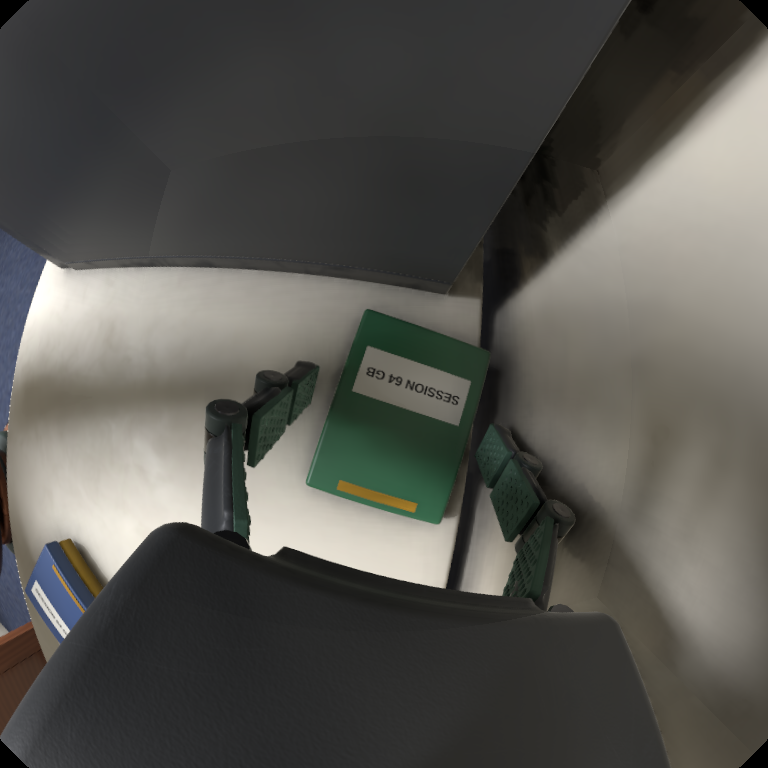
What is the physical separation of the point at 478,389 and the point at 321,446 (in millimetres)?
106

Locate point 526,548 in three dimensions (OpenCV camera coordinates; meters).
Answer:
(0.054, 0.062, 0.099)

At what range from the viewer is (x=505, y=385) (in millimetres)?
216

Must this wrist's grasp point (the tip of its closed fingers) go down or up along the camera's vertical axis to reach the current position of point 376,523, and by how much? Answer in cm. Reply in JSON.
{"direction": "down", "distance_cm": 7.3}

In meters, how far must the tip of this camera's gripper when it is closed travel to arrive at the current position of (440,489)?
0.055

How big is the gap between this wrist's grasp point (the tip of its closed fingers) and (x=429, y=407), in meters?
0.032

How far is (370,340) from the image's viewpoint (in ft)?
0.647

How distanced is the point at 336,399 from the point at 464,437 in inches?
3.29

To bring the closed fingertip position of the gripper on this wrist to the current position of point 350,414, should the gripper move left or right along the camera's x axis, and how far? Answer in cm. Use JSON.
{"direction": "left", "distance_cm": 2.9}

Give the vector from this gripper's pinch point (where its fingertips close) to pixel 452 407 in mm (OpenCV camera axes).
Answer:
(34, -6, 26)

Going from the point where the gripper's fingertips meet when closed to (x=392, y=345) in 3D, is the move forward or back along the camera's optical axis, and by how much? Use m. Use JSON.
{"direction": "forward", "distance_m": 0.029}

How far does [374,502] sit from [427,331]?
11.3cm

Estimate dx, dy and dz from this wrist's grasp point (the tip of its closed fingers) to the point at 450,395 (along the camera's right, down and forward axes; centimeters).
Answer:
(3.3, -1.4, 2.7)

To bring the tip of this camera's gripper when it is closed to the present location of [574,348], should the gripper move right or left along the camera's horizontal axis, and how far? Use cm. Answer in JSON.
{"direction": "right", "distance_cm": 8.6}

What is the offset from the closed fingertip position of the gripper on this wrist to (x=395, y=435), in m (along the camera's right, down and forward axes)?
(-0.002, 0.010, 0.021)

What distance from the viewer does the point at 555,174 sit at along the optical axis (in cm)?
15.1

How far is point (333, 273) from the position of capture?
0.213 meters

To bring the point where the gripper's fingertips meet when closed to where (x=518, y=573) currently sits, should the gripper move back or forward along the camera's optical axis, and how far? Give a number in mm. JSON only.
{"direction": "back", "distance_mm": 83}

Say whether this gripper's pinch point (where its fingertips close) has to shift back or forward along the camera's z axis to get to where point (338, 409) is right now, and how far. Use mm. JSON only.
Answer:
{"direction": "forward", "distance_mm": 21}

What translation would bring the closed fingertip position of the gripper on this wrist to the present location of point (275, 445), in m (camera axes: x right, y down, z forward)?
(-0.082, 0.020, 0.032)
